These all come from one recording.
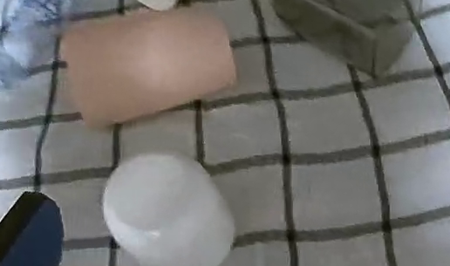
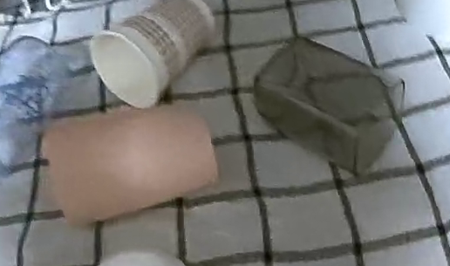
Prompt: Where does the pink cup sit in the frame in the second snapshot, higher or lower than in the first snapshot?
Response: lower

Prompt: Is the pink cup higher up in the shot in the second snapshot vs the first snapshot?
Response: no

